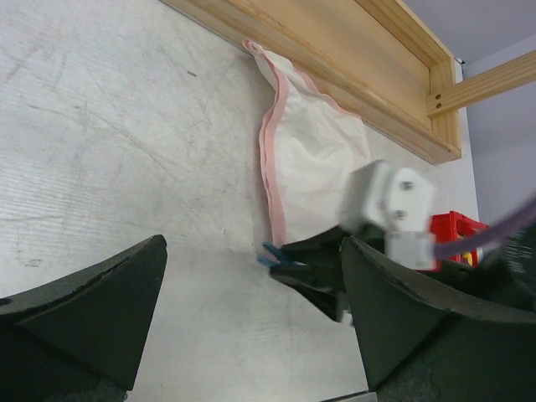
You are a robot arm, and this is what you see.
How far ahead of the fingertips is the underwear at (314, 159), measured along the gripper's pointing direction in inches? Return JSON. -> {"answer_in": 9.5}
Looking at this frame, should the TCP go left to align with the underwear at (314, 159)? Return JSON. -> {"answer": false}
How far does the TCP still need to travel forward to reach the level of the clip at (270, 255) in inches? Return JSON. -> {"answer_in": 4.2}
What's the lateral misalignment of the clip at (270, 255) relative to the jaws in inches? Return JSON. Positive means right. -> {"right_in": 0.3}
